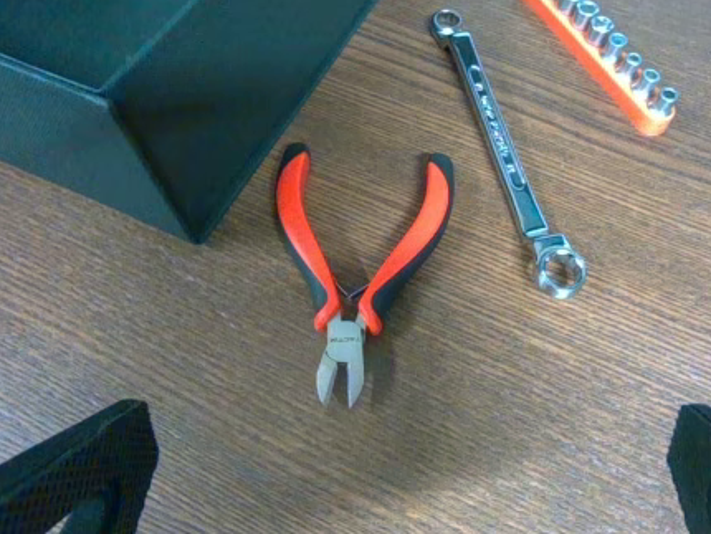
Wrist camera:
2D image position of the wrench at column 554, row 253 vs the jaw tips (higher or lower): higher
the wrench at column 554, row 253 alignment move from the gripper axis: right 54 mm, down 22 mm
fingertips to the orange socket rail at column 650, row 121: 208 mm
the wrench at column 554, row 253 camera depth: 207 mm
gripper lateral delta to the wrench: right 54 mm
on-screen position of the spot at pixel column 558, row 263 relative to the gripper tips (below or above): above
